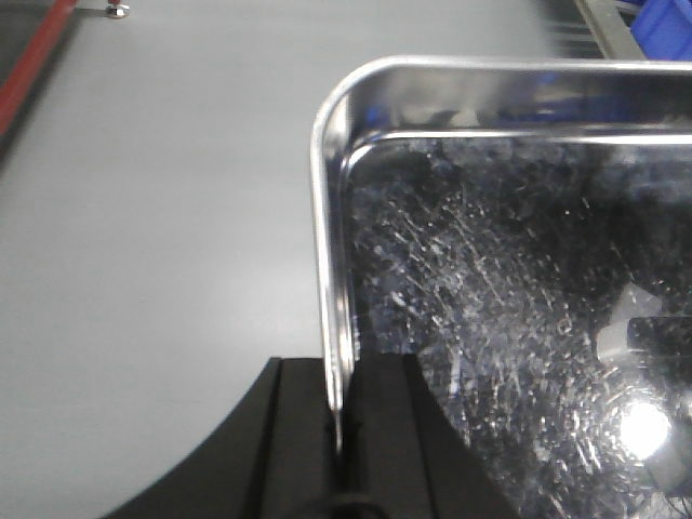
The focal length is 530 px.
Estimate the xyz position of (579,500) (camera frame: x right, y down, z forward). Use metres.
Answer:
(0.060, 0.065, 0.131)

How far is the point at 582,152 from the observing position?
0.17 metres

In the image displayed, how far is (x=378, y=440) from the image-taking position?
8.8 centimetres

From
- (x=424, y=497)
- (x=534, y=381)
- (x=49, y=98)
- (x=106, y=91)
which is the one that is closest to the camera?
(x=424, y=497)

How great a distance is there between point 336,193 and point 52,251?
102.2 cm

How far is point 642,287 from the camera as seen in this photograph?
15.5 centimetres

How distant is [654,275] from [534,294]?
38 mm

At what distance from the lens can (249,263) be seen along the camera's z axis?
114.5cm

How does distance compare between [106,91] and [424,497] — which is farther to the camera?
[106,91]

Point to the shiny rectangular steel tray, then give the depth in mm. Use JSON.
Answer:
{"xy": [520, 270], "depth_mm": 151}

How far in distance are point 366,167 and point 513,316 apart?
59mm

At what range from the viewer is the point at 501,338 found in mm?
144

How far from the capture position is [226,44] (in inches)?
78.85

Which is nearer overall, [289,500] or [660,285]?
[289,500]

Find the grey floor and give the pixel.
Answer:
(162, 215)

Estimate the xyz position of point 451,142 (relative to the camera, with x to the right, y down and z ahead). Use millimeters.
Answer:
(35, -28, 162)

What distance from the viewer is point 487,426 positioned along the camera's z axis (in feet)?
0.45

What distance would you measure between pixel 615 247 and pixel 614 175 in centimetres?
2.4

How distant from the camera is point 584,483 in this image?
0.13 metres
